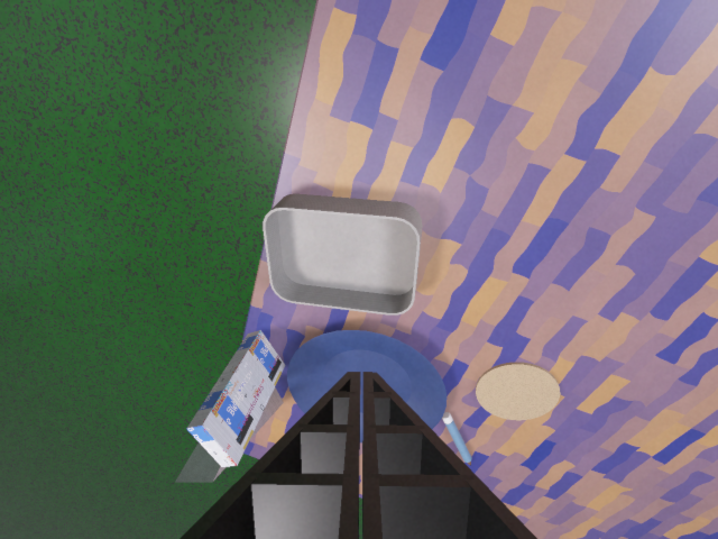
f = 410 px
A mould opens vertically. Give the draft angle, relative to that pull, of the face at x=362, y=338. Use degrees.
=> Around 70 degrees
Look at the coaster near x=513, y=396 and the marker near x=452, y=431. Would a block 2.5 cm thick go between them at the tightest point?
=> Yes
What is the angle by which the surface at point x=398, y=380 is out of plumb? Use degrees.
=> Around 90 degrees
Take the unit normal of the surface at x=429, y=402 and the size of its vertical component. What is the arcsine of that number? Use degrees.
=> Around 69 degrees
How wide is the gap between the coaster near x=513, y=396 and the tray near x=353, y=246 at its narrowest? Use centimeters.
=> Around 14.5 cm
